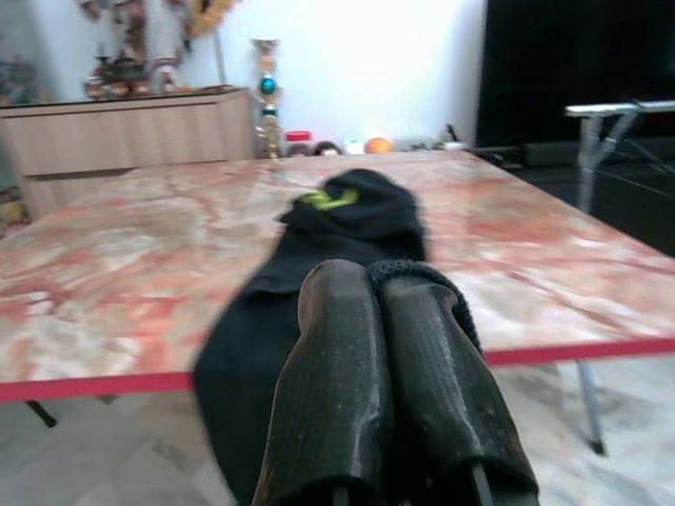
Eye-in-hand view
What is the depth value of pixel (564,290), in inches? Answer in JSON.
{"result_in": 16.0}

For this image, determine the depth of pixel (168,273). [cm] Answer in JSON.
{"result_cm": 51.0}

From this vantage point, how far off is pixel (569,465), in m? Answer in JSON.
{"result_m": 1.059}

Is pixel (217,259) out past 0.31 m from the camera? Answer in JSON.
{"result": true}

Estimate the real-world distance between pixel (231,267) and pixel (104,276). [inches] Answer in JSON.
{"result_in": 6.1}

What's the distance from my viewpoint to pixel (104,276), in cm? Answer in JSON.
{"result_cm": 51.4}

